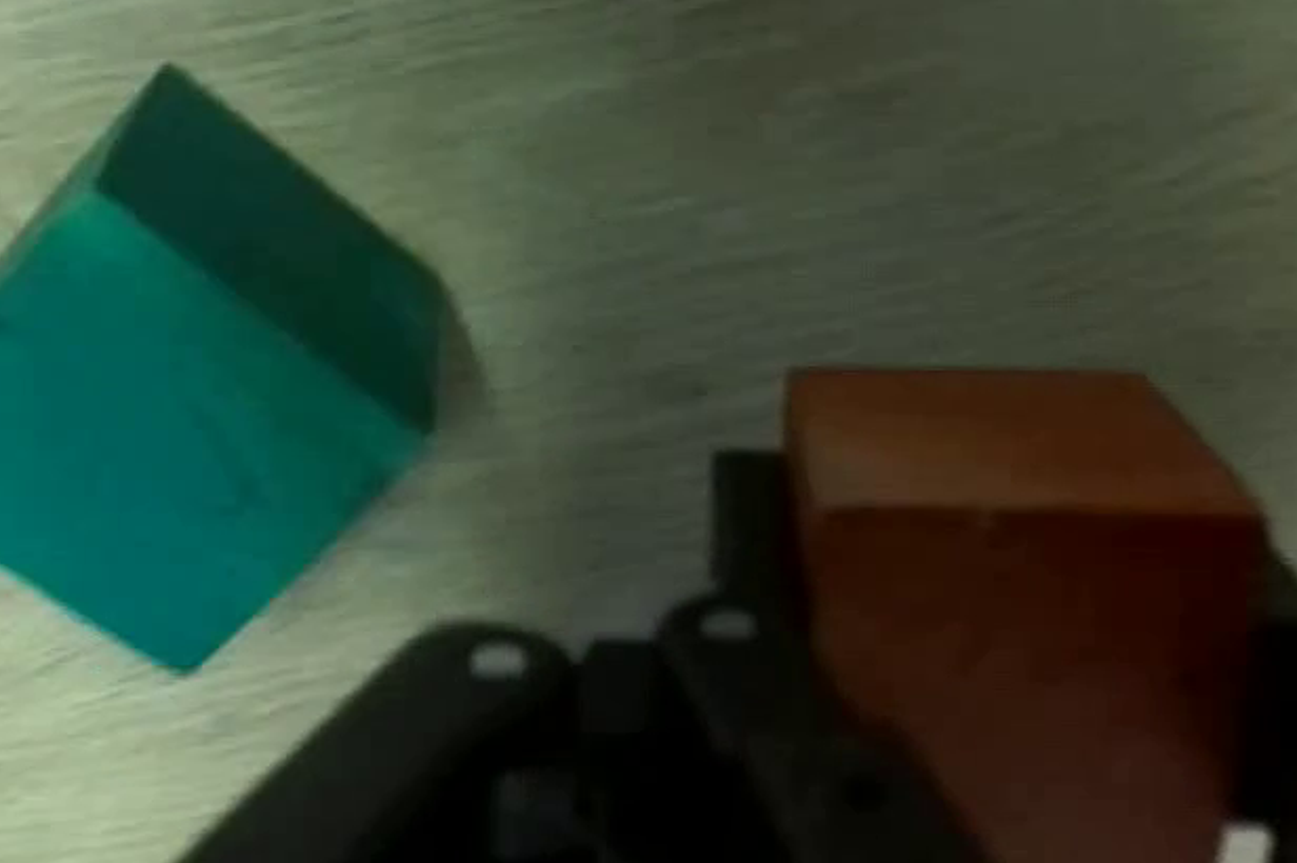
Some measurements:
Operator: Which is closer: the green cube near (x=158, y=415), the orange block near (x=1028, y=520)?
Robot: The orange block
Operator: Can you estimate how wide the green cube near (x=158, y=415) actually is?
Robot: 5.1 cm
